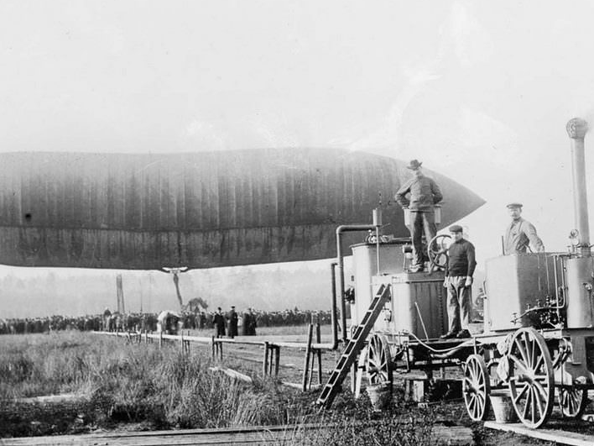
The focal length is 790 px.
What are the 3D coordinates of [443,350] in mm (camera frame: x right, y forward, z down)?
(1959, 10527, 1706)

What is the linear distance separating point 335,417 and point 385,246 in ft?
15.5

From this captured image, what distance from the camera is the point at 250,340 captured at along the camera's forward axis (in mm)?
16627

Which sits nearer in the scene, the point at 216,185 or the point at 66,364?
the point at 66,364

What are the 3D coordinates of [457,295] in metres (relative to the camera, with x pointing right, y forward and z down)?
(2.20, 10.77, 0.99)

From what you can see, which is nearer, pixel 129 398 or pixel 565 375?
pixel 565 375

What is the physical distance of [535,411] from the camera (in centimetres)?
852

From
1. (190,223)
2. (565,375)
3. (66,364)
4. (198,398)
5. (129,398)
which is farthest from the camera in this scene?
(190,223)

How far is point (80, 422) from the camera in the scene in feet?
33.9

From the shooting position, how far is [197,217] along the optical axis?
28691mm

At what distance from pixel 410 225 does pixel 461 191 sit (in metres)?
23.5

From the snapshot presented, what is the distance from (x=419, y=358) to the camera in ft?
35.5

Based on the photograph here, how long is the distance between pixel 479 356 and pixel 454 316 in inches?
62.9

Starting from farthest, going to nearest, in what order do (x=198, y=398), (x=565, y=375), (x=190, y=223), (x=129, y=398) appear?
(x=190, y=223) > (x=129, y=398) > (x=198, y=398) > (x=565, y=375)

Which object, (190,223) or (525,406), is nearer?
(525,406)

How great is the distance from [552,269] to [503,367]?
1.25 m

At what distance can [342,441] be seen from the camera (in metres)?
6.20

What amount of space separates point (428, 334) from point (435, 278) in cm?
82

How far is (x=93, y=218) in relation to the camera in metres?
28.3

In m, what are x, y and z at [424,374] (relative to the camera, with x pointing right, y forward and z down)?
(1.89, 11.61, 2.23)

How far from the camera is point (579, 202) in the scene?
834 cm

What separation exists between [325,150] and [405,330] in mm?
20195

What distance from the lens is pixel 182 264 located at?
29831mm
